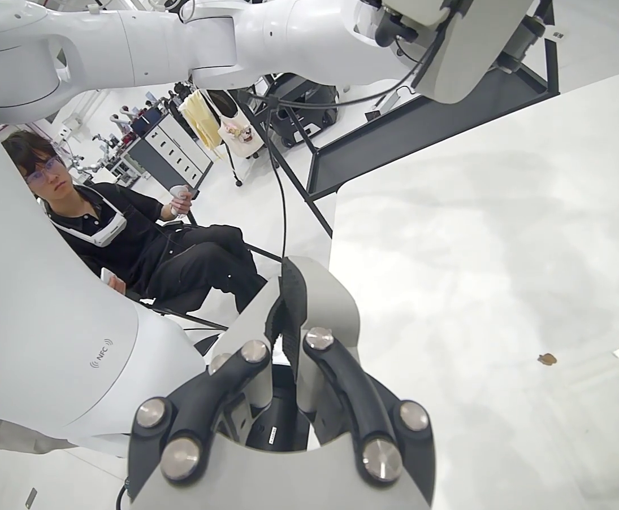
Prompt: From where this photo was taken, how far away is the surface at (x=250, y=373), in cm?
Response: 7.8 cm from the camera.

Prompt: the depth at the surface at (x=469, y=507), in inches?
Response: It's about 8.5 in away.

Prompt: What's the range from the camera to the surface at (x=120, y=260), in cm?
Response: Looks like 86.9 cm.

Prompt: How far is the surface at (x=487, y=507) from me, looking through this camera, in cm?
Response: The camera is 21.0 cm from the surface at (x=487, y=507).

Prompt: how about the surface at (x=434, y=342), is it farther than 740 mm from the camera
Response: No

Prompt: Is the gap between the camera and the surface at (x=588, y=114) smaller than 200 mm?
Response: No

